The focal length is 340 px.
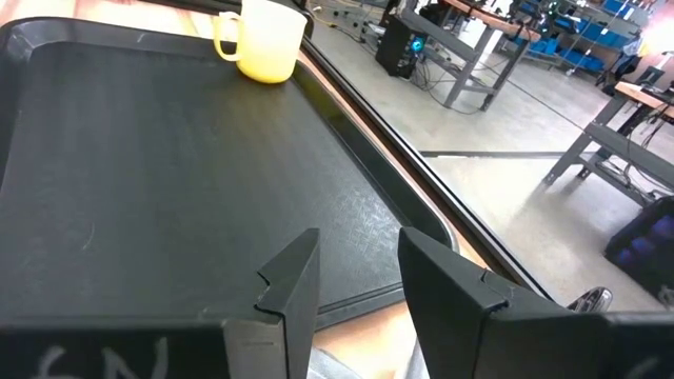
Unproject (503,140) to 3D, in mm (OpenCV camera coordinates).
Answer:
(1476, -434, 2965)

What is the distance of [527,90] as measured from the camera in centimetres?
440.4

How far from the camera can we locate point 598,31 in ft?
17.124

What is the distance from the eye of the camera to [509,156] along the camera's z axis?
2749mm

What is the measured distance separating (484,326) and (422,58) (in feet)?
11.983

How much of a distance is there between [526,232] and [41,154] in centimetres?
218.5

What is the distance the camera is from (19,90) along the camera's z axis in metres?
0.313

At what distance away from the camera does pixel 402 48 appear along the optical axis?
3208mm

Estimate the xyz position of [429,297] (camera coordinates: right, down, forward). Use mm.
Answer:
(23, 26, 82)

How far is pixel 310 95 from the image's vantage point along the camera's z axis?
19.59 inches

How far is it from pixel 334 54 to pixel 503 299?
3549mm

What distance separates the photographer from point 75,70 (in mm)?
365

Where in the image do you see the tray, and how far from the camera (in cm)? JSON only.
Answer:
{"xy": [158, 180], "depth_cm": 28.4}

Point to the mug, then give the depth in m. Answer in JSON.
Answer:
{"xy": [266, 39], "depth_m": 0.441}

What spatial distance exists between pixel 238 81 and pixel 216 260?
30.4cm

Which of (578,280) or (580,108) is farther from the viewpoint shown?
(580,108)

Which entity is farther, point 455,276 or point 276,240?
point 276,240

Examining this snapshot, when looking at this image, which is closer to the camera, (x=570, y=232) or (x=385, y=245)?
(x=385, y=245)

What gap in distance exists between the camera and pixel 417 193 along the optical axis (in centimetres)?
34.7
